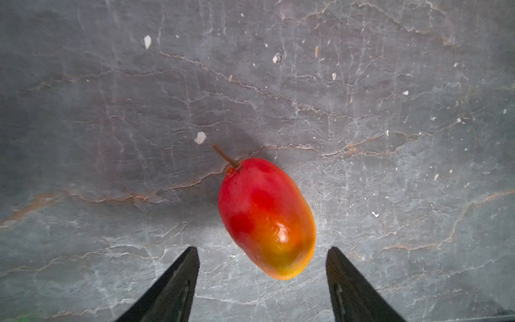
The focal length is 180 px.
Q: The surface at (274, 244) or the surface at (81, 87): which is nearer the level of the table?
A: the surface at (81, 87)
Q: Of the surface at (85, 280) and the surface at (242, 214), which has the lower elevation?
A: the surface at (85, 280)
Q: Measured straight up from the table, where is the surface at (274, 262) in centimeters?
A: 5.0 cm
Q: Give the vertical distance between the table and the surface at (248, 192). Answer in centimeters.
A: 3.9 cm
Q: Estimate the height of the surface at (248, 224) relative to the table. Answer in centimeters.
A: 4.3 cm
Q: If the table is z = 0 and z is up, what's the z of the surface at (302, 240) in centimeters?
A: 4.9 cm
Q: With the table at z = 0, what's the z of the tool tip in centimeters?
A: 4.6 cm
